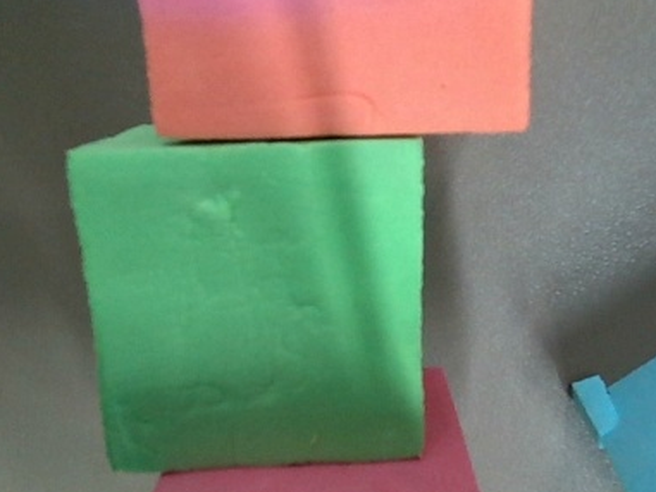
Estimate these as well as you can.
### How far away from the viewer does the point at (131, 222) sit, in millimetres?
111 millimetres or so.

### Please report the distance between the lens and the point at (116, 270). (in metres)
Roughly 0.112 metres.

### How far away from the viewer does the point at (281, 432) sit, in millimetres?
Approximately 121 millimetres.

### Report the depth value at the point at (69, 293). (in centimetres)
About 18.8 centimetres from the camera.

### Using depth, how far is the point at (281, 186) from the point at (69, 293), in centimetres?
About 10.5 centimetres.

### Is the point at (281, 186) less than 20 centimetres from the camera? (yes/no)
Yes.

